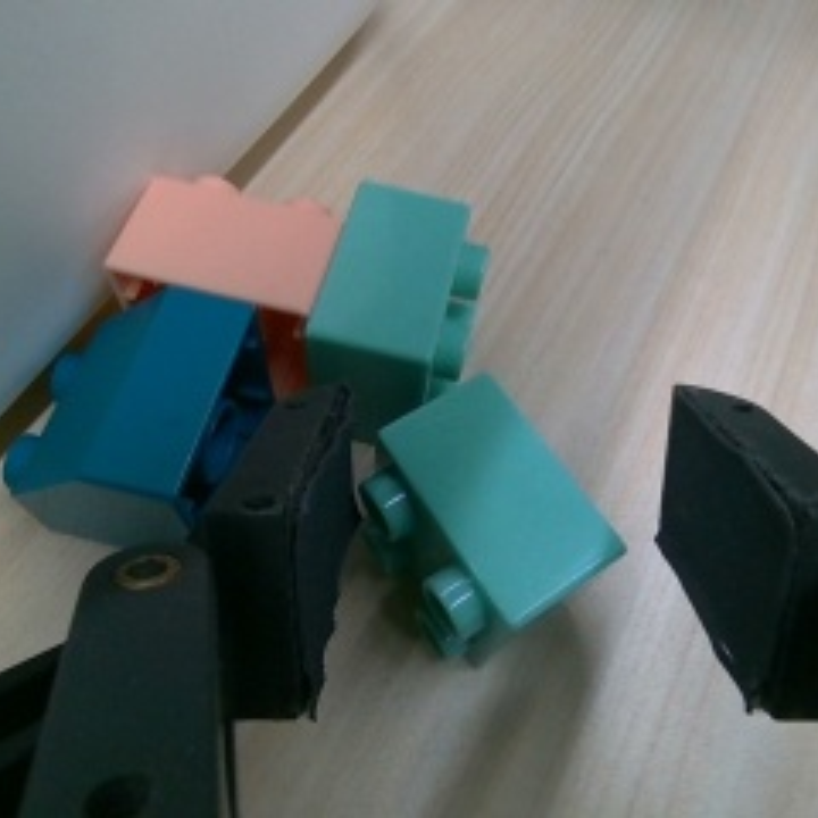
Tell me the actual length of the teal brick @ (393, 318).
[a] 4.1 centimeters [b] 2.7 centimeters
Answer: a
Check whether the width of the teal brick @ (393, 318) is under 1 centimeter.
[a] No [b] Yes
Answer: a
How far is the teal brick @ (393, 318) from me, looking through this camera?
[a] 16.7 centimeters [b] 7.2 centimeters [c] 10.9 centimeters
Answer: c
